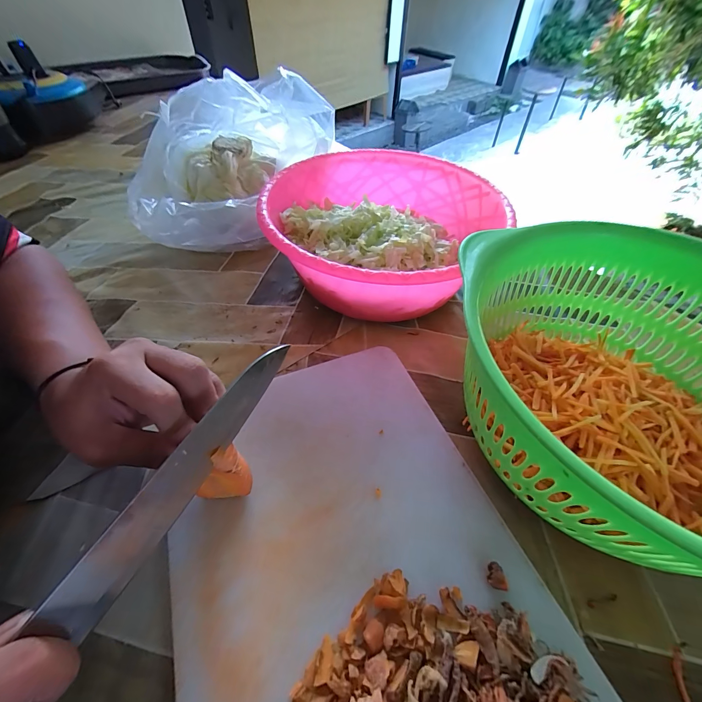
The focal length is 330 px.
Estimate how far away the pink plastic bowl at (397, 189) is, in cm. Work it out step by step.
Edges: (258, 223), (516, 223)
Actual size ≈ 27.9 cm
Apparent size = 516 - 258 = 258 px
Depth = focal length · actual size / apparent size = 330 · 27.9 / 258 = 35.7 cm
